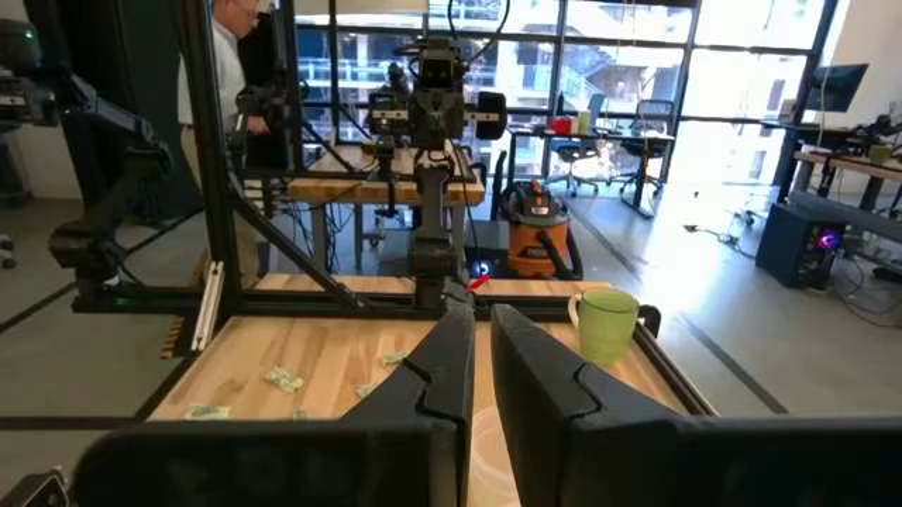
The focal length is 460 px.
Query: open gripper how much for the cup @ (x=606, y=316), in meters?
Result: 0.091
